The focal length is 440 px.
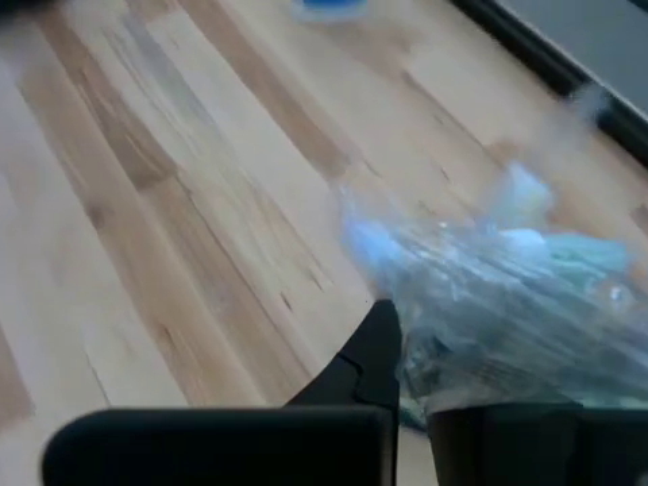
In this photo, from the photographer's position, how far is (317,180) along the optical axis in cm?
37.4

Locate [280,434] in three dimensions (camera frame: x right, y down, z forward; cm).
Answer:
(-0.3, 1.5, 3.6)

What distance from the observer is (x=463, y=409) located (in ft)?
0.208

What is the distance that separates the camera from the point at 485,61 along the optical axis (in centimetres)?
40.9

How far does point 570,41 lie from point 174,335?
49.8 cm

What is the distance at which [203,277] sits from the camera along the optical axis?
0.348 meters

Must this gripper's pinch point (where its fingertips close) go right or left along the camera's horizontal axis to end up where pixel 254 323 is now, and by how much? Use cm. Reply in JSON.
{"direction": "left", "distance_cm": 7.2}

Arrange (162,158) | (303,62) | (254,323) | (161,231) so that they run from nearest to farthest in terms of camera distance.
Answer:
1. (254,323)
2. (161,231)
3. (162,158)
4. (303,62)

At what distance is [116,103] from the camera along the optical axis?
42.9 centimetres

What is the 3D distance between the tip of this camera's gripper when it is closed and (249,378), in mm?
231

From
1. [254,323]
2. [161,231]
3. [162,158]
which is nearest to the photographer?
[254,323]

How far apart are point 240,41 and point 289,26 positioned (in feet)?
0.168

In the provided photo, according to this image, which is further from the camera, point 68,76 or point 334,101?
point 68,76

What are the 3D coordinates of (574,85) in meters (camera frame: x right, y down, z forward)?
(0.224, -0.141, 0.370)

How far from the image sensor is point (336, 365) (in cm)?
7.2

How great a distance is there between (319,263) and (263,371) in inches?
3.49

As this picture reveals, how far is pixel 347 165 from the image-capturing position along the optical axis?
1.235 ft

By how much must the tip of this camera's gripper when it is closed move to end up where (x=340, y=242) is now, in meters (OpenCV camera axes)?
(-0.007, -0.019, 0.241)

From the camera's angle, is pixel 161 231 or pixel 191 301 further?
pixel 161 231

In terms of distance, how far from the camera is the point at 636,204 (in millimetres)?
334

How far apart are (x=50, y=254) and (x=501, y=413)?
0.395 meters

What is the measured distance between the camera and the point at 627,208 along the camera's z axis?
33.4 centimetres

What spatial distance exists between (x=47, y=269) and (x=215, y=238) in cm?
13.1

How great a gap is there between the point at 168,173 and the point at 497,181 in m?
0.280

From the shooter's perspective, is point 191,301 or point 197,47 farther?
point 197,47

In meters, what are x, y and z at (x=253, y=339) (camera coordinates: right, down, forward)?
(-0.050, 0.070, 0.324)

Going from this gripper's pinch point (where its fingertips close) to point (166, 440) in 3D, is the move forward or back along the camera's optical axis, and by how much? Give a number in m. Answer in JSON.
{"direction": "back", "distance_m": 0.071}
